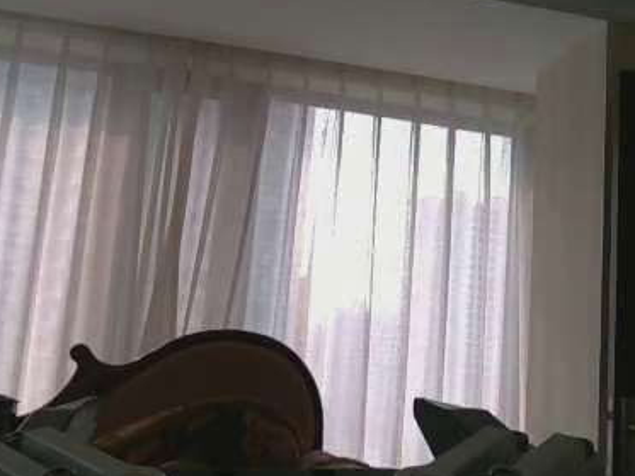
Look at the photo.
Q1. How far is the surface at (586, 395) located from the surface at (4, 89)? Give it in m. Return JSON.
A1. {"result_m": 2.47}

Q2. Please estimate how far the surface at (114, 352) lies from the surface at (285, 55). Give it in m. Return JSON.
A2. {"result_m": 1.50}

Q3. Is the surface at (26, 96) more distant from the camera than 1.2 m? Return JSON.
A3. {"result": true}

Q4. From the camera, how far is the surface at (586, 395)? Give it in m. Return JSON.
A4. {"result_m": 2.17}

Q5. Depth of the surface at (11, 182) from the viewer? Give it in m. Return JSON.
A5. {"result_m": 2.62}

